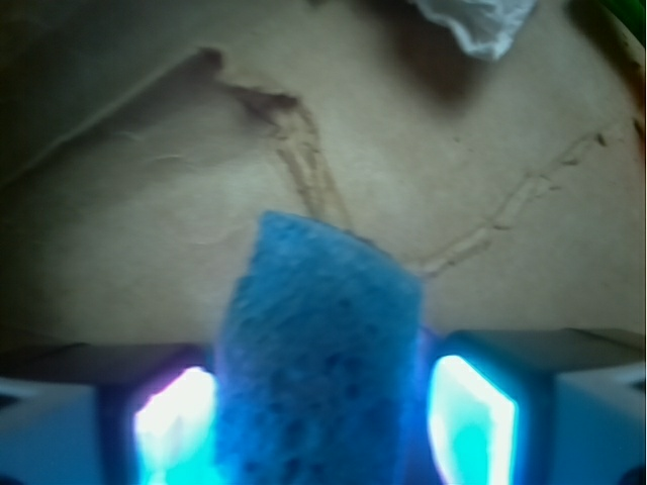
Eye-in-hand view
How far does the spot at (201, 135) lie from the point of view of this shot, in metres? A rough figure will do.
0.06 metres from the camera.
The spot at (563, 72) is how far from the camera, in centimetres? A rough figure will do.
It's roughly 7 centimetres from the lens.
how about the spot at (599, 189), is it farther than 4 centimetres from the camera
Yes
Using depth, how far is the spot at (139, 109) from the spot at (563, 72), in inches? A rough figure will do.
My estimate is 4 inches.
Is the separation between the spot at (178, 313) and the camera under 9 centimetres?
Yes
